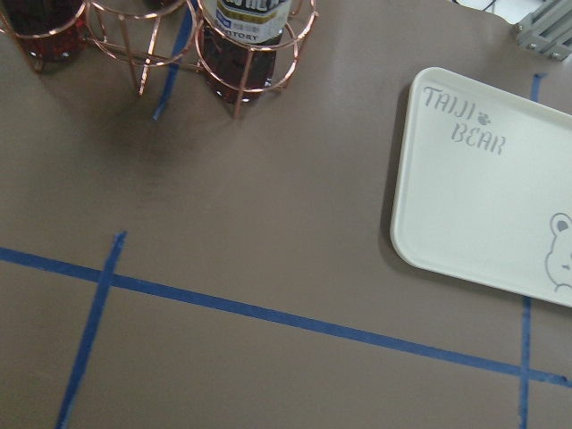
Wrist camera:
**How far does pixel [88, 265] lie from the point of view of this shot? No need to be exact.**
About 342 millimeters

**please estimate depth for pixel [54, 286]
No need to be exact.**
About 333 millimeters

**how far away is pixel [359, 278] from the camera in this shot
No need to be exact.**
About 392 millimeters

**From this vantage point, how far off is pixel [360, 298]? No need to be exact.**
About 388 millimeters

**i need the depth for pixel [189, 265]
No need to be exact.**
About 360 millimeters

